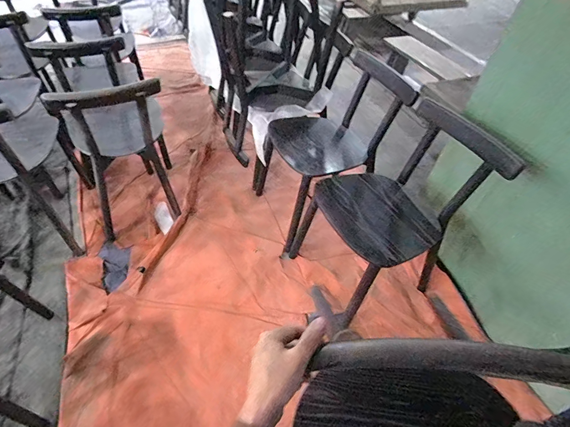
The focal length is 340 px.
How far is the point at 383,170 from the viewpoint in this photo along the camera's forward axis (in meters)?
2.439

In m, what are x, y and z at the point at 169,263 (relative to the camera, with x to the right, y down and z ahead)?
(-0.548, 0.235, 1.558)

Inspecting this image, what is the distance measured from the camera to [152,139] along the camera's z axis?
141.2 centimetres

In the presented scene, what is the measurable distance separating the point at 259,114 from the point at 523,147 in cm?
104.5

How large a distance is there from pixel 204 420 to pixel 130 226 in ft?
3.184

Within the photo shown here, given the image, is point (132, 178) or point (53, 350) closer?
point (53, 350)

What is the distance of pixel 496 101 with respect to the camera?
1.239 m

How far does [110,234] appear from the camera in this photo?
1.601 meters

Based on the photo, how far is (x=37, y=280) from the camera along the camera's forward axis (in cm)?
142.9

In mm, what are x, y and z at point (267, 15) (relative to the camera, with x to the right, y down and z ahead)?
(-132, -1384, 2373)

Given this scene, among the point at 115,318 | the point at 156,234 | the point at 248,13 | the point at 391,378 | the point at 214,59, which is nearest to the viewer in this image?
the point at 391,378

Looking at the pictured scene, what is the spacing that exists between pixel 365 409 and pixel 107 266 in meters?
1.305

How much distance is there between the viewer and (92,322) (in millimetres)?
1338

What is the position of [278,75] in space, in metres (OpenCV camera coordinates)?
(-0.038, -0.697, 1.721)

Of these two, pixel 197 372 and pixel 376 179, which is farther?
pixel 376 179

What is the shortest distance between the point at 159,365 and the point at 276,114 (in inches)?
47.90

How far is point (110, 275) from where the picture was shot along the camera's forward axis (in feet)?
4.839

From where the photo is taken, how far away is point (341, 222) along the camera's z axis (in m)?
1.223

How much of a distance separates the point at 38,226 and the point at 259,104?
1.277m

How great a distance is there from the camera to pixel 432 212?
1.331 m

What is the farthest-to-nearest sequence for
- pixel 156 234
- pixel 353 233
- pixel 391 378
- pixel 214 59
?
pixel 214 59 → pixel 156 234 → pixel 353 233 → pixel 391 378

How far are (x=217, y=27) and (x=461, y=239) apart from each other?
1460 millimetres
